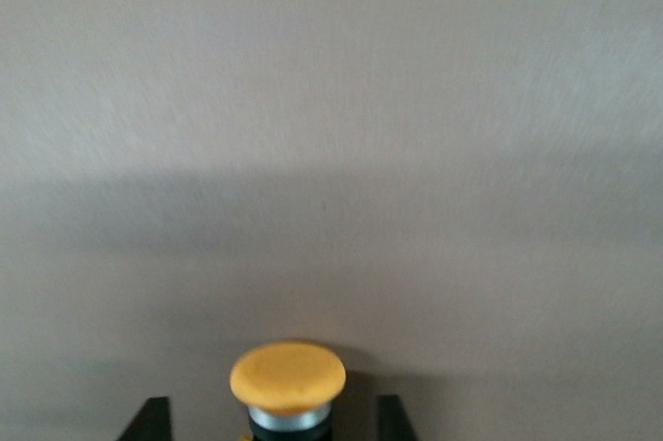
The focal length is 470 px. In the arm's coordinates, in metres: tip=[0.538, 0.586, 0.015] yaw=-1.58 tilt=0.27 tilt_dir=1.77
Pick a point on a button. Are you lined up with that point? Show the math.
Button: pixel (287, 378)
Where the gripper would land: (274, 412)
Gap right in the image ≈ 0.007 m
Gap up in the image ≈ 0.018 m
Image right, in the arm's axes = (cos(yaw), sin(yaw)) = (cos(-1.58), sin(-1.58)) = (-0.009, -1.000)
Image up, in the arm's axes = (-sin(yaw), cos(yaw)) = (1.000, -0.009)
Move = gap right · image right + gap up · image up = 0.007 · (-0.009, -1.000) + 0.018 · (1.000, -0.009) = (0.018, -0.007) m
Target = tip + move = (0.538, 0.586) + (0.018, -0.007) = (0.556, 0.579) m
Distance to move = √(0.018² + (-0.007)²) = 0.019 m
Lined up (within 0.02 m)? 0.019 < 0.02, so yes
